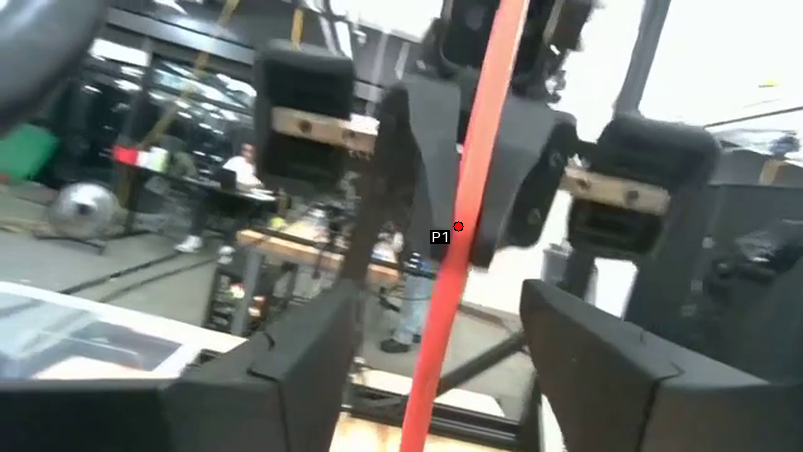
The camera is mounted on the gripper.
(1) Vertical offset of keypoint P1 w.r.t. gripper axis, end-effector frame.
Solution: Just 0.6 inches up.
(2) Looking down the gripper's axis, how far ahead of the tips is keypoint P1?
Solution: Still 0.7 inches.
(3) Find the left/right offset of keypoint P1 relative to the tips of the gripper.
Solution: Approximately 0.2 inches to the right.
